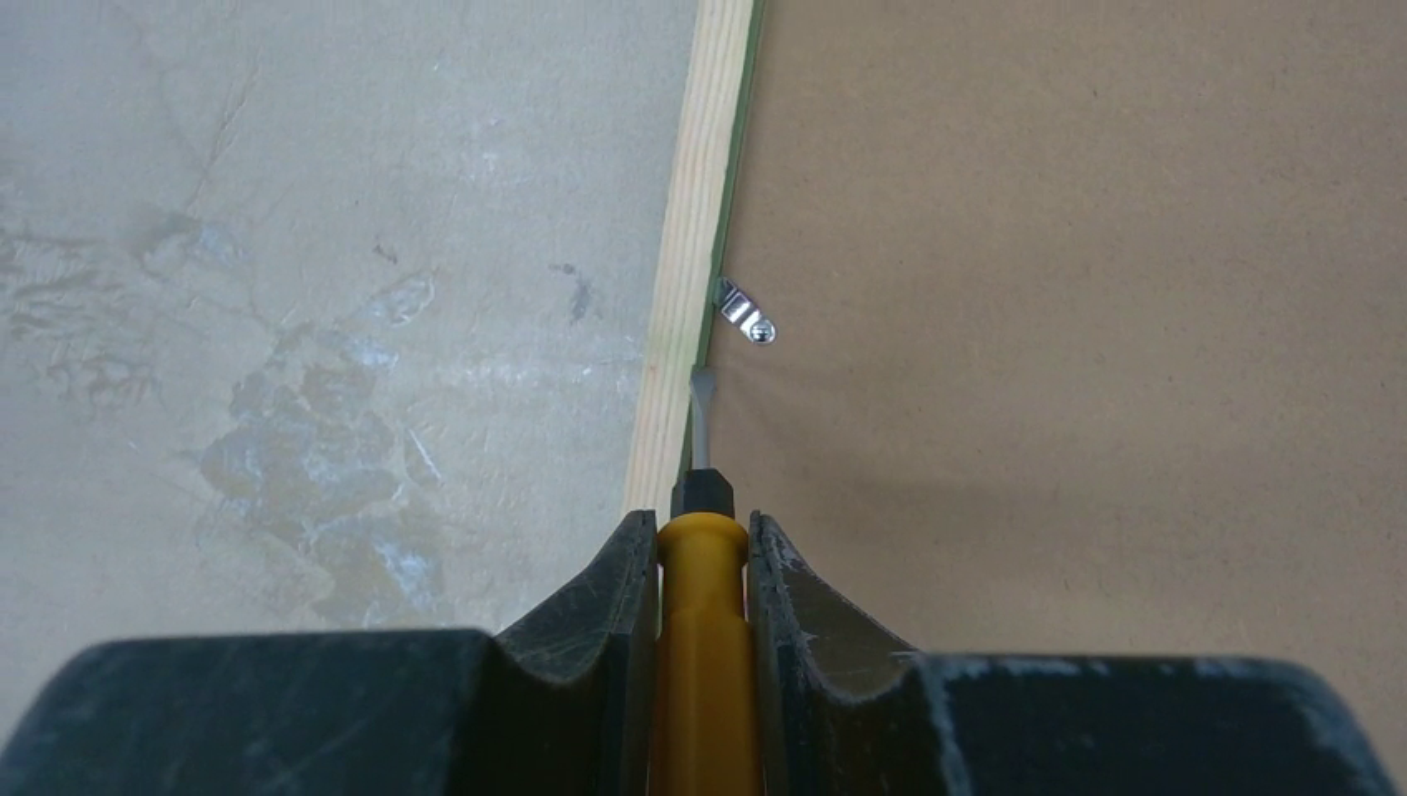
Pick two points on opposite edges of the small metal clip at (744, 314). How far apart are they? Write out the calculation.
Physical span: about 2.1 cm
Endpoints: (717, 287), (770, 340)
Span in the image = sqrt((770 - 717)^2 + (340 - 287)^2) = 75 px
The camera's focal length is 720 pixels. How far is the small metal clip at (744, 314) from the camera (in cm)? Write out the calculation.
Depth = focal length * physical span / span in the image = 720 * 2.1 / 75 = 20.2 cm
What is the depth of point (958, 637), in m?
0.191
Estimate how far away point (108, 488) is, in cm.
26.7
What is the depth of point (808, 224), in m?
0.197
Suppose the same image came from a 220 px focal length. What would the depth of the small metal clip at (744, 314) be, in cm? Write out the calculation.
Depth = focal length * physical span / span in the image = 220 * 2.1 / 75 = 6.2 cm
